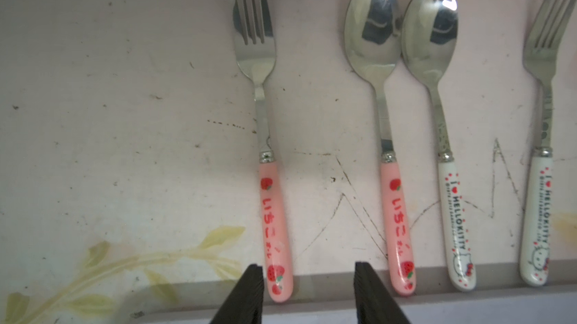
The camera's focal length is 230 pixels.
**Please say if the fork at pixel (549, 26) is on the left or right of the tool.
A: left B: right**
B

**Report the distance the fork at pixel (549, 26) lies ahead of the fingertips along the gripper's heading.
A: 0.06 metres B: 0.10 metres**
B

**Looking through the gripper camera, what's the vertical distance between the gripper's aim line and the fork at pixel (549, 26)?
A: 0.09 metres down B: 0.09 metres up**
B

